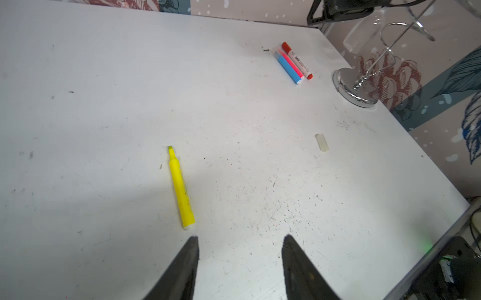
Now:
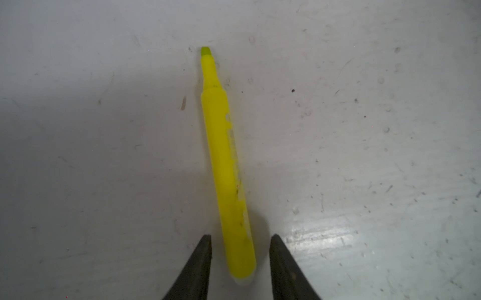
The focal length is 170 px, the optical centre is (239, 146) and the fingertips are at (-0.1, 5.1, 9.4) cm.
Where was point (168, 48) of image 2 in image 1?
[154, 147]
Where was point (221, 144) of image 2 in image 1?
[178, 177]
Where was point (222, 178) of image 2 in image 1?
[179, 188]
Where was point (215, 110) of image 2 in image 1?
[175, 166]
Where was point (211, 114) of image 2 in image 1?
[173, 168]
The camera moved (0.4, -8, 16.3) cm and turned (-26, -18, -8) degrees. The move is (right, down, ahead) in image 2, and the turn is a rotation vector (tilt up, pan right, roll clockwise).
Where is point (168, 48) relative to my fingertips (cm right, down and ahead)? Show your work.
Match in image 1: (154, 147)
Lens distortion: small
Corrected for the turn = (154, 147) rotated by (26, 18, 8) degrees = (214, 59)
Shift in x = 214 - 168 = 46 px
Pixels from centre = 214 - 239 = -25 px
Depth = (focal length × move right - pixels from centre × move ahead) / shift = (170 × 0.4 - (-25) × 16.3) / 46 = (68 - (-407.5)) / 46 = 475.5 / 46 = 10.3 cm
Right of the camera ≈ -4.3 cm
Down from the camera ≈ -5.6 cm
Offset = (right, down, depth) - fingertips = (-4.3, -5.6, 10.3) - (-0.1, 5.1, 9.4) = (-4.2, -10.7, 0.9) cm
Is that point where the fingertips would close? no
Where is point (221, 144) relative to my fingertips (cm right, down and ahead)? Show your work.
Match in image 1: (178, 177)
Lens distortion: small
Corrected for the turn = (178, 177) rotated by (26, 18, 8) degrees = (235, 93)
Shift in y = 93 - 144 = -51 px
Pixels from centre = 93 - 146 = -53 px
Depth = (focal length × move down - pixels from centre × move ahead) / shift = (170 × (-8) - (-53) × 16.3) / (-51) = (-1360 - (-863.9)) / (-51) = -496.1 / (-51) = 9.7 cm
Right of the camera = (x - centre x) × depth / focal length = (221 - 239) × 9.7 / 170 = -1.0 cm
Down from the camera = (y - centre y) × depth / focal length = (144 - 146) × 9.7 / 170 = -0.1 cm
Offset = (right, down, depth) - fingertips = (-1.0, -0.1, 9.7) - (-0.1, 5.1, 9.4) = (-0.9, -5.2, 0.3) cm
Is that point where the fingertips would close? no
